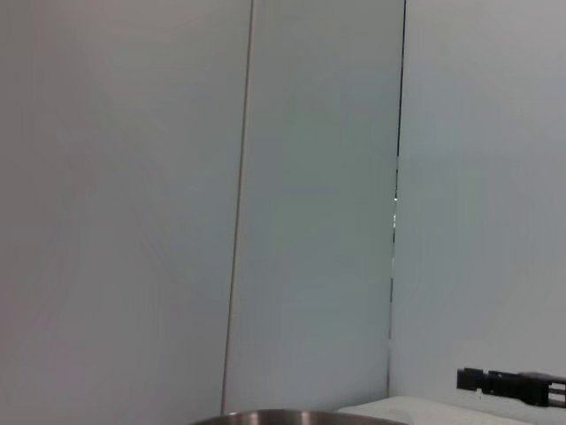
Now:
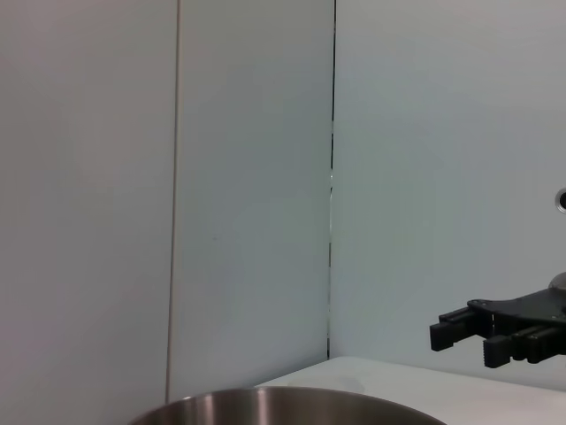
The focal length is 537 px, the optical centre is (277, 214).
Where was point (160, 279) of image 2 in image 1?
[220, 302]
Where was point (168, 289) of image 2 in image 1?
[227, 312]
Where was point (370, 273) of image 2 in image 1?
[431, 310]
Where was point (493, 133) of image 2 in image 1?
[564, 172]
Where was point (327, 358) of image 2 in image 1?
[385, 395]
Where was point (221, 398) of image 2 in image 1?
[267, 418]
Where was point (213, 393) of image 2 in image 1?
[259, 411]
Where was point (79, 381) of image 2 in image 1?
[140, 393]
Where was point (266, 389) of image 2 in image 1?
[311, 412]
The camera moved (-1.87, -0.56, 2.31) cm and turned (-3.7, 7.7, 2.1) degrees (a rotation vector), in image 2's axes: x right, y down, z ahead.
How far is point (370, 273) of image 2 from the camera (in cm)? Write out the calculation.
Same point in image 1: (431, 310)
Lens distortion: small
Without the rotation = (431, 310) rotated by (3.7, -7.7, -2.1) degrees = (357, 268)
Shift in x = 357 - 370 = -13 px
Pixels from centre = 357 - 277 = 80 px
Depth = (focal length · move right - pixels from centre · move ahead) / shift = (537 · (-1.87) - 80 · 2.31) / (-13) = (-1004.19 - 184.8) / (-13) = -1188.99 / (-13) = 91.5 cm
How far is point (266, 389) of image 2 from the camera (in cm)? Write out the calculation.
Same point in image 1: (311, 412)
Lens distortion: small
Without the rotation = (311, 412) rotated by (3.7, -7.7, -2.1) degrees = (245, 373)
Shift in x = 245 - 266 = -21 px
Pixels from centre = 245 - 277 = -32 px
Depth = (focal length · move right - pixels from centre · move ahead) / shift = (537 · (-1.87) - (-32) · 2.31) / (-21) = (-1004.19 - (-73.92)) / (-21) = -930.27 / (-21) = 44.3 cm
